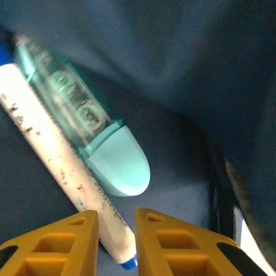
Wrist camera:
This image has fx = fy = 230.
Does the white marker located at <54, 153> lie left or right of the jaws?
left
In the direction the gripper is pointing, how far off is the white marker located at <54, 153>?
about 1.8 centimetres
